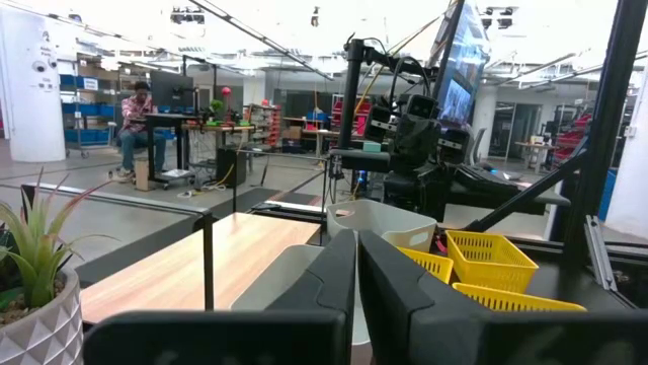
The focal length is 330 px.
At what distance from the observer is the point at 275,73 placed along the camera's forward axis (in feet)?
15.782

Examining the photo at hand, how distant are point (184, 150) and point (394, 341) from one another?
15.532ft

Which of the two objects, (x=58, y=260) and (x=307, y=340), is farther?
(x=58, y=260)

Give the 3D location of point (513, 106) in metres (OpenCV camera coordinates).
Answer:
(2.356, -0.992, 4.100)

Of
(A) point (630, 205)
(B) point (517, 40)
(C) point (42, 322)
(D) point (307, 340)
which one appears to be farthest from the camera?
(B) point (517, 40)

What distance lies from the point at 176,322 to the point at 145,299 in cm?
44.2

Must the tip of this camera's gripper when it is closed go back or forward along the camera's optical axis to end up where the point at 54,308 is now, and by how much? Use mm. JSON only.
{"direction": "forward", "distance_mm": 108}

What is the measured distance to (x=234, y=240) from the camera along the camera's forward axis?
630 mm

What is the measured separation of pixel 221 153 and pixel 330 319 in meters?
4.360

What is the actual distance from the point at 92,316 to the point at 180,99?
4.491 metres

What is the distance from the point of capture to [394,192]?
773 millimetres

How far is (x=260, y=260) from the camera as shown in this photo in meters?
0.556

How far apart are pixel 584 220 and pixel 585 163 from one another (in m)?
0.116

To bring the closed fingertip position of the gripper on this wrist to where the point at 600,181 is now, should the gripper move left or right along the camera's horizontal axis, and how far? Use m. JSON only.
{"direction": "right", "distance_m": 0.534}

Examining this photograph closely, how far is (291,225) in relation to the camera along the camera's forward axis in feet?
2.352

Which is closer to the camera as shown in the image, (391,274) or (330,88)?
(391,274)

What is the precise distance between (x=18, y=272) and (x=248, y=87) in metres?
4.959

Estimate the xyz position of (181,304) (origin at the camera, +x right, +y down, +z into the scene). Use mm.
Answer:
(-178, 145, 399)

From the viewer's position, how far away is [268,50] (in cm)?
470.8

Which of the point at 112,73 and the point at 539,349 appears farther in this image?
the point at 112,73

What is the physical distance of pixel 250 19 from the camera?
4599 millimetres

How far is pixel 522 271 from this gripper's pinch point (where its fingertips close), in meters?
0.521

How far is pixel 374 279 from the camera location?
0.081 metres

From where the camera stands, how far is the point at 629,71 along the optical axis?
0.594 m

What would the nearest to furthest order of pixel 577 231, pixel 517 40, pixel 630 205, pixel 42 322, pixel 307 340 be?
pixel 307 340
pixel 42 322
pixel 577 231
pixel 630 205
pixel 517 40

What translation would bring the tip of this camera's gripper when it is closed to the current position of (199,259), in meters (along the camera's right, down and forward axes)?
(-0.210, 0.096, 0.405)

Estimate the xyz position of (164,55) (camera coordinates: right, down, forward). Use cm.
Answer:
(-235.5, -189.1, 471.7)
